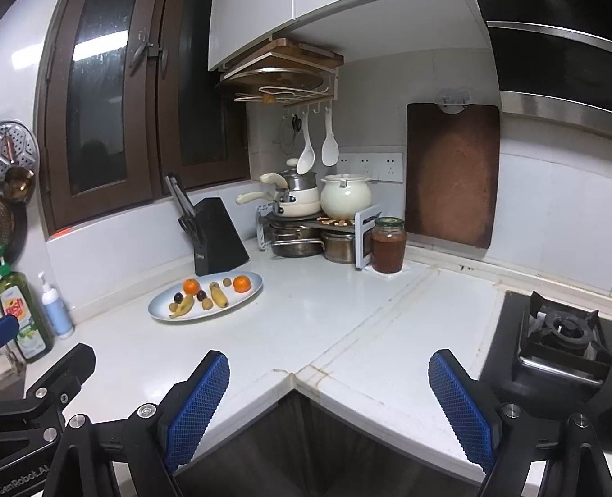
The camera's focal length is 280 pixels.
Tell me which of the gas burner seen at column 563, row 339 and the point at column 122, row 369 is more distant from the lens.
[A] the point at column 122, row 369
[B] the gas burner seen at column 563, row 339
[A] the point at column 122, row 369
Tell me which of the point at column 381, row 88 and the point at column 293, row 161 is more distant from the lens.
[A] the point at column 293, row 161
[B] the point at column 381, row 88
[A] the point at column 293, row 161
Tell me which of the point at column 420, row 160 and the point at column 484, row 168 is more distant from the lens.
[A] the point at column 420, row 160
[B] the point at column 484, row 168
[A] the point at column 420, row 160
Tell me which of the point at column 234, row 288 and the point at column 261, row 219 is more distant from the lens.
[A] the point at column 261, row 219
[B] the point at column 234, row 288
[A] the point at column 261, row 219
